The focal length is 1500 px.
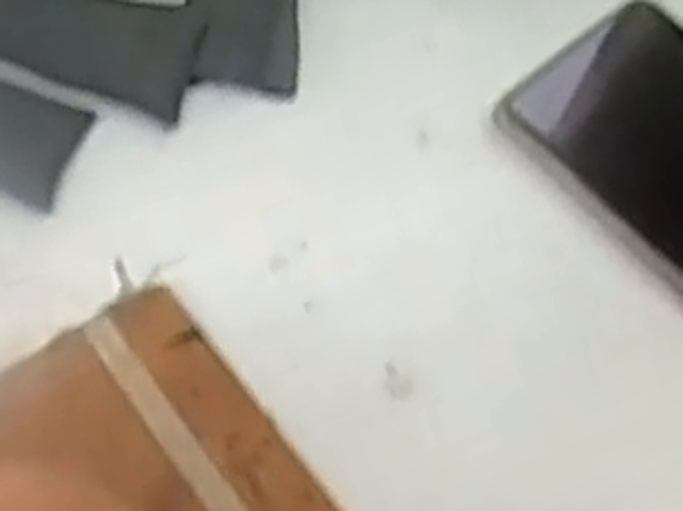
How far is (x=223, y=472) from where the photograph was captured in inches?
17.29

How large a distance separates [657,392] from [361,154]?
0.399 feet

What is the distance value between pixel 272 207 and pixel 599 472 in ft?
0.43

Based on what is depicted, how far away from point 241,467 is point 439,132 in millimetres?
145

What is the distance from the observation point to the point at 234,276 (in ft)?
1.60

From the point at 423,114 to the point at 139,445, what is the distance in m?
0.16

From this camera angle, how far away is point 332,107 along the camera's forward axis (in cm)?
52.0

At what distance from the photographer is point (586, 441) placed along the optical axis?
48.3cm

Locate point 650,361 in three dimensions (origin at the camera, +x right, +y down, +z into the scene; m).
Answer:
(0.095, 0.034, 0.493)

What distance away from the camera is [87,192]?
489 mm

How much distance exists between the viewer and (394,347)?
0.49m

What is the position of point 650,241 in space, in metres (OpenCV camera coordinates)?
(0.098, -0.004, 0.512)

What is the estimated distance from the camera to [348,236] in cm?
50.1

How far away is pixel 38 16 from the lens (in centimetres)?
50.4

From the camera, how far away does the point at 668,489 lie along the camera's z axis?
0.48 meters

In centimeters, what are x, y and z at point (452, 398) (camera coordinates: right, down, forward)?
(3.4, 4.5, 48.2)

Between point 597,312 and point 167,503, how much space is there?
15.5cm
